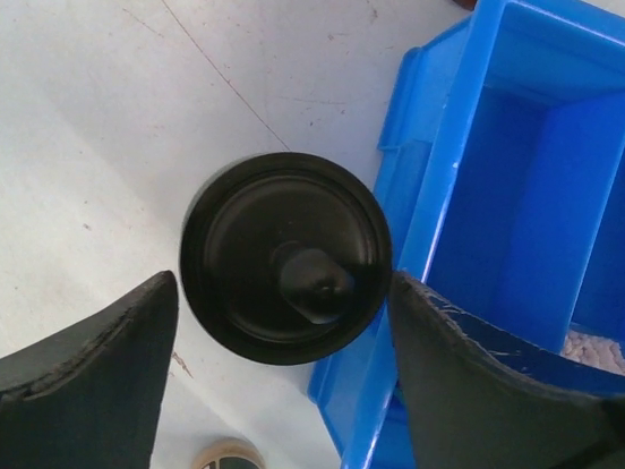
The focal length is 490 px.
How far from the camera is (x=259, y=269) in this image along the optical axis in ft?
0.44

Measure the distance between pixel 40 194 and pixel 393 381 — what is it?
17.8 cm

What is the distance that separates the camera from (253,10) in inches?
9.16

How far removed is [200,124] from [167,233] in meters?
0.06

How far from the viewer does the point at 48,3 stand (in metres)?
0.21

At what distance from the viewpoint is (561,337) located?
21.5 centimetres

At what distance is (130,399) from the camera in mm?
100

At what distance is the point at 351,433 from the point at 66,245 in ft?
0.51

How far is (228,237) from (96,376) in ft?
0.19

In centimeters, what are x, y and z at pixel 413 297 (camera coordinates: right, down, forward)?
(2.4, 1.5, 11.9)

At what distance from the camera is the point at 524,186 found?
0.876 ft

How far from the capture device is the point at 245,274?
135 mm

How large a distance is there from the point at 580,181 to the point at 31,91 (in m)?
0.26

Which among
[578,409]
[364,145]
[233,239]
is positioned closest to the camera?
[578,409]

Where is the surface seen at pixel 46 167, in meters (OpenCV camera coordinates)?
(-0.125, -0.032, 0.220)

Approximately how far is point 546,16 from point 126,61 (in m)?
0.18

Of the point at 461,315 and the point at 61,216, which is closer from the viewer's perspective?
the point at 461,315

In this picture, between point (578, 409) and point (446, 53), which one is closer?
point (578, 409)

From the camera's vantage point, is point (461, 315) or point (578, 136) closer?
point (461, 315)

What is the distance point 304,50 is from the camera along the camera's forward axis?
24.0 centimetres

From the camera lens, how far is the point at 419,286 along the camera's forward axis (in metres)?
0.13

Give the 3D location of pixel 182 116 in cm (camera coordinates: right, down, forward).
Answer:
(-6.3, -5.7, 23.1)

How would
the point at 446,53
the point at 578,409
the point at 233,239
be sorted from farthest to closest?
the point at 446,53
the point at 233,239
the point at 578,409
